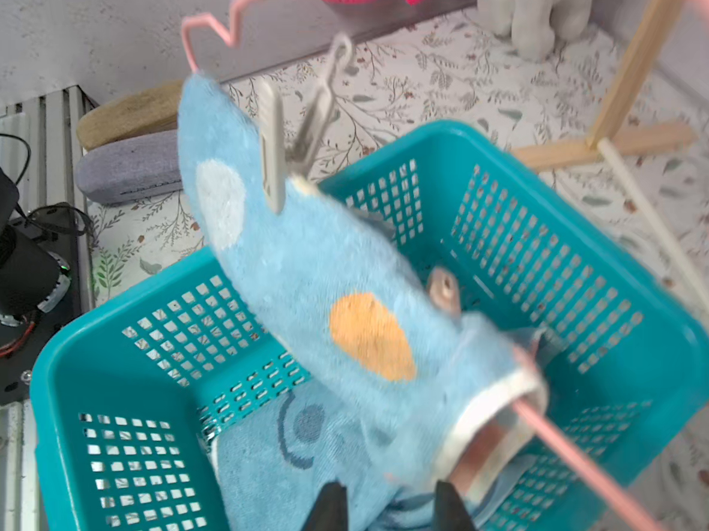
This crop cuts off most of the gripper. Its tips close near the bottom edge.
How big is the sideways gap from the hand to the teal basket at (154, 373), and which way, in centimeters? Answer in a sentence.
The arm's lateral step to align the jaws with the teal basket is 18.0 cm left.

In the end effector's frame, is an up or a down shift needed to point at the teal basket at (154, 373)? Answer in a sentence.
In the end effector's frame, the vertical direction toward the teal basket at (154, 373) is down.

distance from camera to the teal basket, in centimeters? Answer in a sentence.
The z-distance from the camera to the teal basket is 30.7 cm.

